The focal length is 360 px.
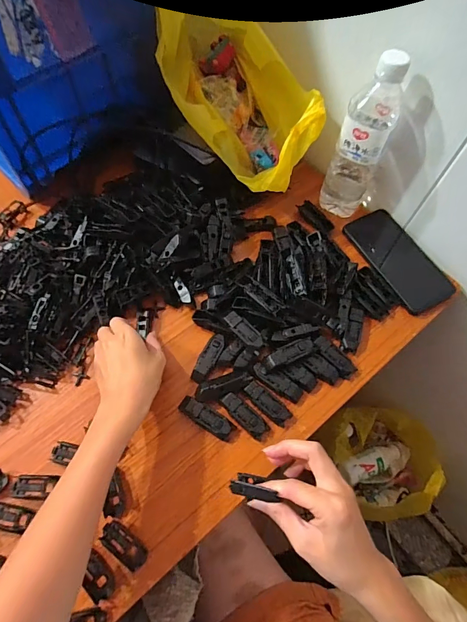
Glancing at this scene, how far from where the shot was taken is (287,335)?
17.37 inches

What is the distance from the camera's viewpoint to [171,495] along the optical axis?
0.378 metres

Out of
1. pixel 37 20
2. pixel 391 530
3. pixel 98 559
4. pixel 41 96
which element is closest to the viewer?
pixel 98 559

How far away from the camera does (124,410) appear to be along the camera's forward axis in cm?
33.8

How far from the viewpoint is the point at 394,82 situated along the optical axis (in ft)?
1.301

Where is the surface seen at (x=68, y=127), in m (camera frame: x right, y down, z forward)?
(-0.228, -0.254, 0.501)

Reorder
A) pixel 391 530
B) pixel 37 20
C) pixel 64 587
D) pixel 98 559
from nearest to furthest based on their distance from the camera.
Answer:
pixel 64 587, pixel 98 559, pixel 37 20, pixel 391 530

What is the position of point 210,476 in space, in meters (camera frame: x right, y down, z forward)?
(-0.024, 0.177, 0.387)

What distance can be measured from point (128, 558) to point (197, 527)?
2.74 inches

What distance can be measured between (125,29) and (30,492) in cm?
56.8

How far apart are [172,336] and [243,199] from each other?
254 mm

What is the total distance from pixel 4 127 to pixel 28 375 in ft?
0.990

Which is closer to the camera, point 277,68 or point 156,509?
point 156,509

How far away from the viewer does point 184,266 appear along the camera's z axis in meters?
0.490

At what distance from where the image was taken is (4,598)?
23.7 cm

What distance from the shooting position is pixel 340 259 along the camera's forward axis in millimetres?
508

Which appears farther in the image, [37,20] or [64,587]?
[37,20]

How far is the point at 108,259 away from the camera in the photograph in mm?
451

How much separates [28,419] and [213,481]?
218 millimetres

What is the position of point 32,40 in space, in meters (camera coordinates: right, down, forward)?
(-0.230, -0.310, 0.416)

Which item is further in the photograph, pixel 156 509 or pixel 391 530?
pixel 391 530

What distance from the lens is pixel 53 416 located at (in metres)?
0.410

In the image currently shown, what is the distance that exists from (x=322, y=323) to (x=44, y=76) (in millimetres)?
460
